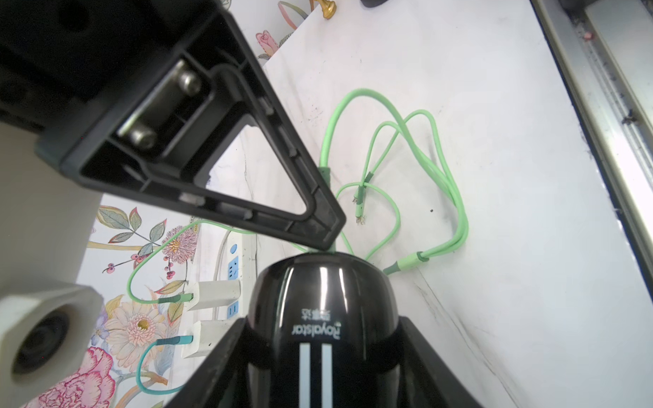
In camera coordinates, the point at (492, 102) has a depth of 20cm.
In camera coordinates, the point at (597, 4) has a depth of 16cm.
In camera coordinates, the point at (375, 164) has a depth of 27cm.
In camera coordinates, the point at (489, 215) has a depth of 18cm.
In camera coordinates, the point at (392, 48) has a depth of 30cm.
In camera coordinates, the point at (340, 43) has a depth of 38cm.
